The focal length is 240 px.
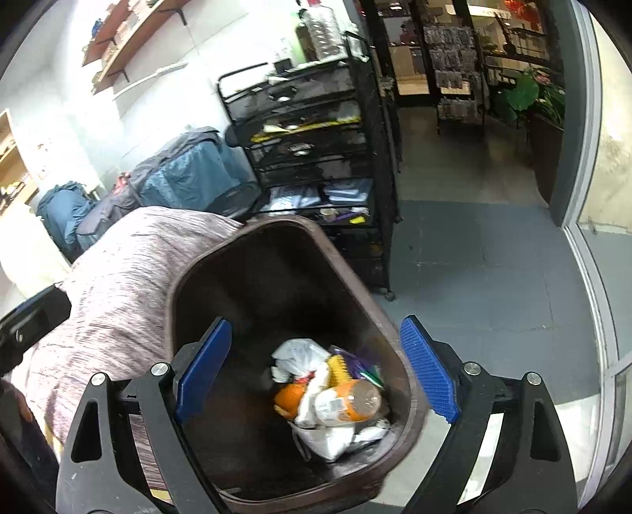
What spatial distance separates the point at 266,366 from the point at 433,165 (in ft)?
5.528

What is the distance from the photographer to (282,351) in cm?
39.0

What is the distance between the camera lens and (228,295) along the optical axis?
336 millimetres

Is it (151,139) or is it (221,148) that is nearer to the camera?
(221,148)

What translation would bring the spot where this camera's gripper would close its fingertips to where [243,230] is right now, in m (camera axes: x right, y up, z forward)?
(-0.098, 0.069, 0.178)

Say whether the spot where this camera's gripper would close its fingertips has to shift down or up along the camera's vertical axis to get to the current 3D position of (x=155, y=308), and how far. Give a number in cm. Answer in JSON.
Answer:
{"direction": "down", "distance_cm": 2.6}

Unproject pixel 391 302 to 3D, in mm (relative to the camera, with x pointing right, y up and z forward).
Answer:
(282, -178, 885)

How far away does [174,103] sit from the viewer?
1030mm

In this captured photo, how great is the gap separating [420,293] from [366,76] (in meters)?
0.763

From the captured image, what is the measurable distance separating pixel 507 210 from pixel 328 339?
1.238 meters

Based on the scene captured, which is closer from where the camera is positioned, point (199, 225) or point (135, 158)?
point (199, 225)

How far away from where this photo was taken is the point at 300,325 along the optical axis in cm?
45.3

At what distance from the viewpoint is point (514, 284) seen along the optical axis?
2.435 feet

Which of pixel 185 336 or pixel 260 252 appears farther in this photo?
pixel 260 252

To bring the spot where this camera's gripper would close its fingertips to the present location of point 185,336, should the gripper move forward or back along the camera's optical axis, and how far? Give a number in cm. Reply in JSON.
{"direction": "forward", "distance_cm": 11.3}

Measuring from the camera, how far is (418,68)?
2487 mm

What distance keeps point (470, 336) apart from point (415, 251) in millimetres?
461

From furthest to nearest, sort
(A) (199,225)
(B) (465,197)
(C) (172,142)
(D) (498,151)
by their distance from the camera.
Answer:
(D) (498,151)
(B) (465,197)
(C) (172,142)
(A) (199,225)

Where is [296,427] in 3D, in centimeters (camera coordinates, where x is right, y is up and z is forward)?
(-3.2, -25.6, 29.7)

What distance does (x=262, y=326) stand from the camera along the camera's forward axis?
16.19 inches

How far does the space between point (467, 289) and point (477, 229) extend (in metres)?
0.377

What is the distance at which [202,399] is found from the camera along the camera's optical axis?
0.072 meters

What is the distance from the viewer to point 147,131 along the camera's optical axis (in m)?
1.232

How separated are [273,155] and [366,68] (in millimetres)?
344

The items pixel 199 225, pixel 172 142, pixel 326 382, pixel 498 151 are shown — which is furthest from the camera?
pixel 498 151

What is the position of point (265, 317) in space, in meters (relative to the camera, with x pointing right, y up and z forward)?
(-0.090, -0.106, 0.401)

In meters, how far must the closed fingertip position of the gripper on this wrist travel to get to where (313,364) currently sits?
0.283
